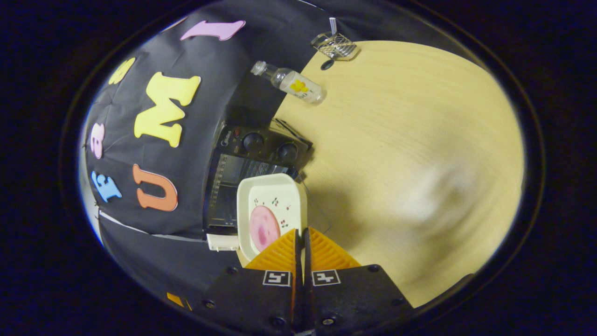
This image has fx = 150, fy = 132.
Operator: Which is farther out, the surface at x=285, y=229 or the surface at x=354, y=159?
Robot: surface at x=354, y=159
Operator: depth from camera for the food near x=263, y=228
Give it in centimetres. Number only.
Robot: 18.6
Operator: Camera-to-plate near x=275, y=209 range? Give it in centimetres. Number only.
Robot: 17.6
Operator: From the camera, how far is the surface at x=383, y=142? Give it in centimetres. Number only.
Robot: 20.5
Operator: Would the surface at x=189, y=179 be farther from the viewpoint than the surface at x=301, y=128?
Robot: Yes.
